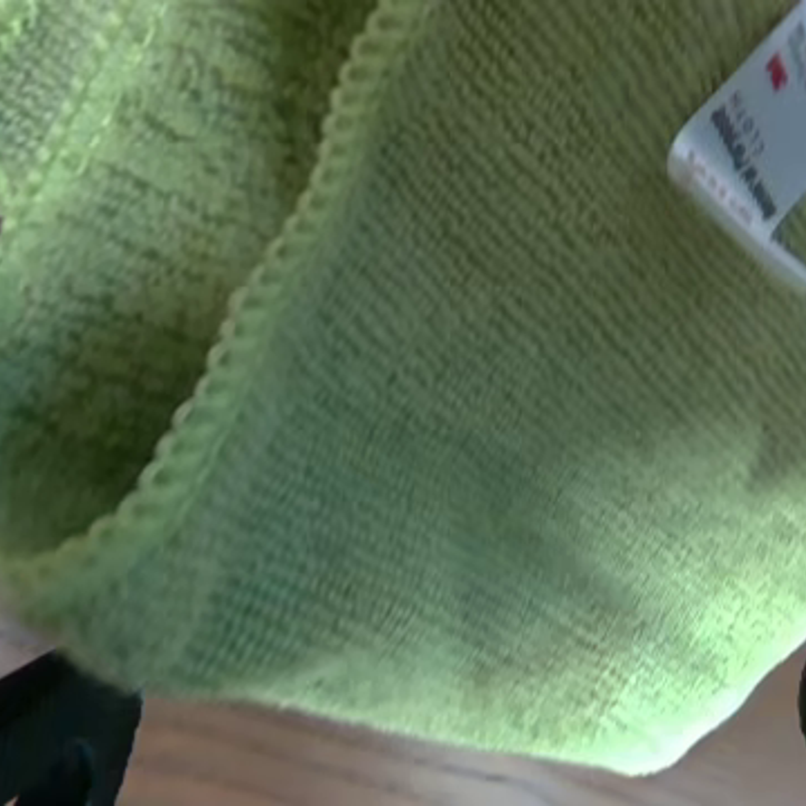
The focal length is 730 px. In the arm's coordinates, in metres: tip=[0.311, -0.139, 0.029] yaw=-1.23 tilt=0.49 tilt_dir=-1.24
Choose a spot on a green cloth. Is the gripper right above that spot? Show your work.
Green cloth: pixel (408, 455)
Going straight down, the gripper lands at: (447, 660)
Gap right in the picture: about -0.004 m
Gap up in the picture: about 0.031 m
Picture right, in the arm's axes = (cos(yaw), sin(yaw)) = (cos(-1.23), sin(-1.23)) = (0.334, -0.942)
Picture up, in the arm's axes = (-sin(yaw), cos(yaw)) = (0.942, 0.334)
Move = gap right * picture right + gap up * picture up = -0.004 * (0.334, -0.942) + 0.031 * (0.942, 0.334) = (0.028, 0.014) m
New position = tip + move = (0.311, -0.139) + (0.028, 0.014) = (0.339, -0.125) m
Distance to move = sqrt(0.028^2 + 0.014^2) = 0.031 m
Lined up (within 0.02 m)? 0.031 >= 0.02, so no
